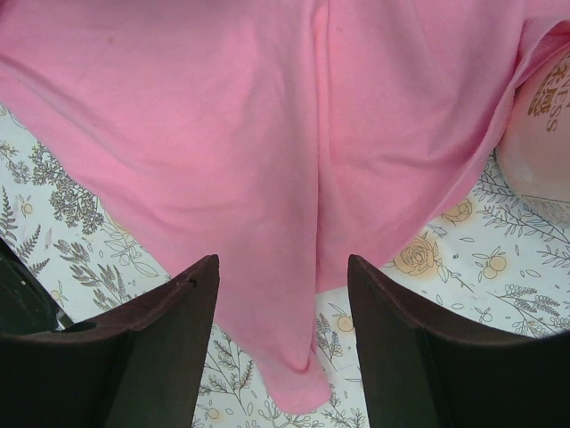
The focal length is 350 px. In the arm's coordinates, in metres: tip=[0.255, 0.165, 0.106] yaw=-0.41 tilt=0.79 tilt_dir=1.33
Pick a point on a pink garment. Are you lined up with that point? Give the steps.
Pink garment: at (283, 137)
Where the gripper would land if lowered straight down: (303, 236)
Offset right in the picture: about -0.014 m
Offset up in the picture: about 0.063 m
Picture right, in the arm's axes = (cos(yaw), sin(yaw)) = (cos(-0.41), sin(-0.41)) = (0.917, -0.399)
Picture up, in the arm's axes = (-sin(yaw), cos(yaw)) = (0.399, 0.917)
Move = offset right * picture right + offset up * picture up = -0.014 * (0.917, -0.399) + 0.063 * (0.399, 0.917) = (0.012, 0.063) m
New position = tip + move = (0.255, 0.165) + (0.012, 0.063) = (0.267, 0.228) m
Length of the move = sqrt(0.012^2 + 0.063^2) = 0.064 m
Lined up (within 0.02 m)? 0.064 >= 0.02, so no
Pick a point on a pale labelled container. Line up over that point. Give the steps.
Pale labelled container: at (533, 151)
Where the gripper would land if lowered straight down: (303, 236)
Offset right in the picture: about 0.116 m
Offset up in the picture: about 0.050 m
Picture right, in the arm's axes = (cos(yaw), sin(yaw)) = (cos(-0.41), sin(-0.41)) = (0.917, -0.399)
Picture up, in the arm's axes = (-sin(yaw), cos(yaw)) = (0.399, 0.917)
Move = offset right * picture right + offset up * picture up = 0.116 * (0.917, -0.399) + 0.050 * (0.399, 0.917) = (0.126, 0.000) m
New position = tip + move = (0.255, 0.165) + (0.126, 0.000) = (0.381, 0.165) m
Length of the move = sqrt(0.126^2 + 0.000^2) = 0.126 m
Lined up before the move (within 0.02 m)? 0.126 >= 0.02, so no
